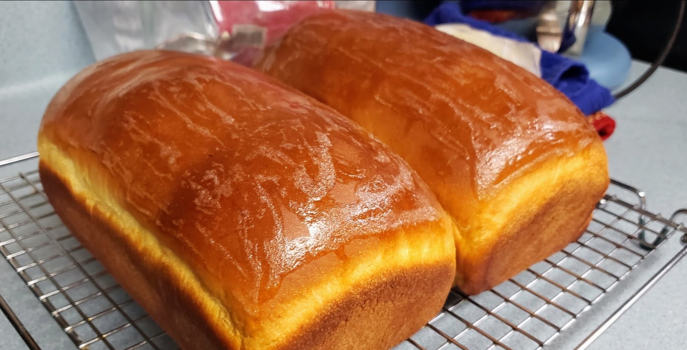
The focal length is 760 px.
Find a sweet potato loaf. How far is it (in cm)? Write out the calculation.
Pixel: (457, 131)
Endpoints: (308, 18), (583, 227)
Size in the image = sqrt((583 - 308)**2 + (227 - 18)**2) = 345 px
Actual size ~ 19.0 cm
Distance from the camera = focal length * actual size / size in the image = 760 * 19.0 / 345 = 41.9 cm
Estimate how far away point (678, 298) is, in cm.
42.5
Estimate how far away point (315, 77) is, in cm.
48.3
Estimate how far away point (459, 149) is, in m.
0.398
